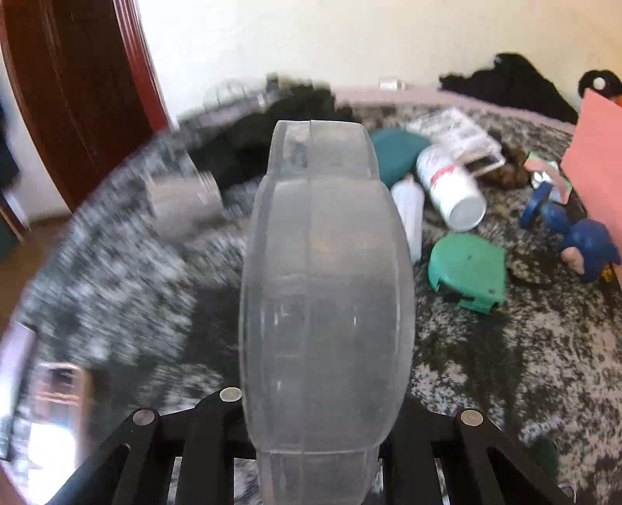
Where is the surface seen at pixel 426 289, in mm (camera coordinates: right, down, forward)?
(81, 20, 155)

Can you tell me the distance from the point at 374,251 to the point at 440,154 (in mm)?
198

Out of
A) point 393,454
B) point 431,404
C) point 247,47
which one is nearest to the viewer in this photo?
point 393,454

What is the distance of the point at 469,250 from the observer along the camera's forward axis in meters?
0.148

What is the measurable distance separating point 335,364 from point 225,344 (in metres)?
0.146

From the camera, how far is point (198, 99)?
25.72 inches

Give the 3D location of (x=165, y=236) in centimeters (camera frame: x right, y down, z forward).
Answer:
(-13.4, -2.2, 21.6)

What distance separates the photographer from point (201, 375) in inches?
6.21

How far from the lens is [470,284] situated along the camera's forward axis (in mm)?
132

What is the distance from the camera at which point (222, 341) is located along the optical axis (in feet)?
0.579

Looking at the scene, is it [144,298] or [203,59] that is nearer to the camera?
[144,298]

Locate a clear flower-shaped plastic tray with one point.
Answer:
(324, 295)

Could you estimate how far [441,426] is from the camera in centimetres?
5.8

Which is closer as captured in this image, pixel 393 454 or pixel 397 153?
pixel 393 454

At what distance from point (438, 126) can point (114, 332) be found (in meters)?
0.415

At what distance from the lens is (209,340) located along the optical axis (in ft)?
0.585

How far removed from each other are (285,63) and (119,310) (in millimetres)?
696

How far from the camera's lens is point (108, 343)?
0.179 meters
